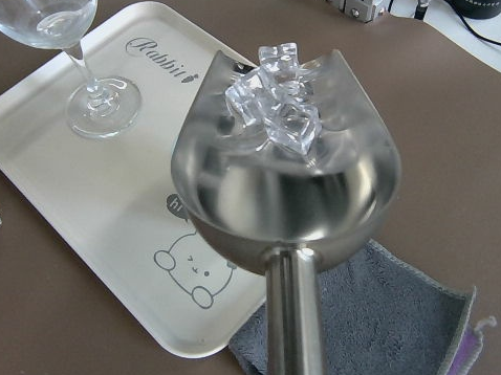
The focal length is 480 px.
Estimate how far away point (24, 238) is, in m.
0.384
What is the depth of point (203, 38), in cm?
47.6
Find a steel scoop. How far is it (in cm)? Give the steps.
Pixel: (288, 215)
Endpoints: (218, 251), (399, 165)
Size in the image = √((399 - 218)² + (251 - 165)²) = 200 px
Real size ≈ 7.2 cm
Depth = focal length × real size / size in the image = 480 × 7.2 / 200 = 17.3 cm
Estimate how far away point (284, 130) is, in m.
0.182
